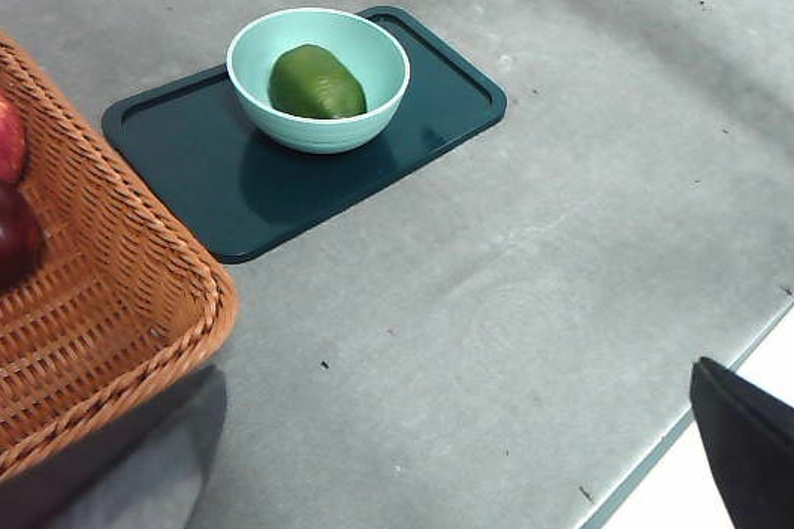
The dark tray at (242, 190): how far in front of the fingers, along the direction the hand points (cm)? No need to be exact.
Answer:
approximately 32 centimeters
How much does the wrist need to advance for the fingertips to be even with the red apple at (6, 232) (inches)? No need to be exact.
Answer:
approximately 8 inches
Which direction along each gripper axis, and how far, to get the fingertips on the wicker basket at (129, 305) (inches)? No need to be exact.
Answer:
7 inches to the left / 4 inches down / 9 inches forward
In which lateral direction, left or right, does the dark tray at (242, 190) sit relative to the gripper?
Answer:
left
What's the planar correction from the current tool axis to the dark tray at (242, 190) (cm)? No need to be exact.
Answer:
14 centimeters to the left / 7 centimeters down
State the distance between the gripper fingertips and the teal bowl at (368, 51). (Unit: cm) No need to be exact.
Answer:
approximately 41 centimeters
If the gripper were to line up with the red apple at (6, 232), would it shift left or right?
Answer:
left
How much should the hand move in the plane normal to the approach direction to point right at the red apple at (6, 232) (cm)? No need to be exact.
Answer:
23 centimeters to the left / 6 centimeters down
